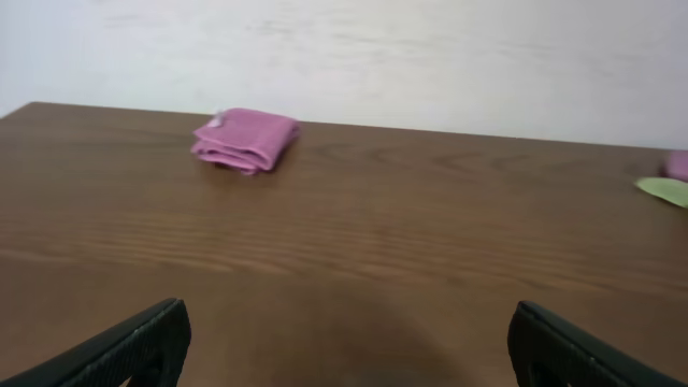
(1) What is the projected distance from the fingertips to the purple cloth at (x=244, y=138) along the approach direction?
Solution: 40.9 cm
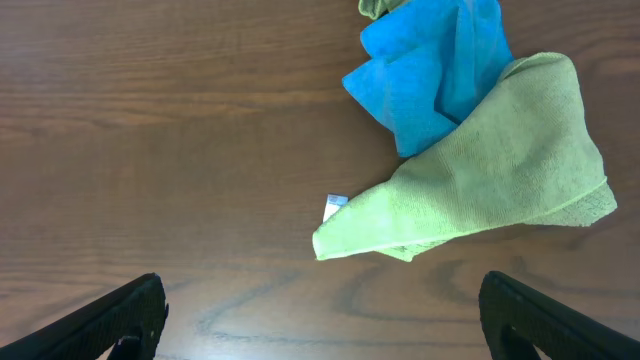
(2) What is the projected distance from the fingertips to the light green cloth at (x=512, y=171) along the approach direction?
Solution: 19.3 cm
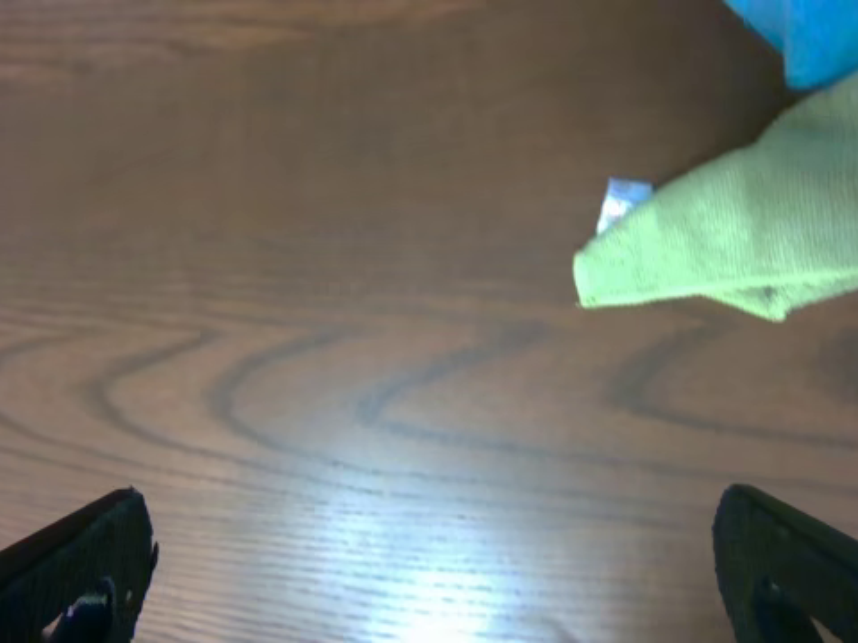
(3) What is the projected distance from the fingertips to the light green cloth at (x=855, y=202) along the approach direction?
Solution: 15.7 cm
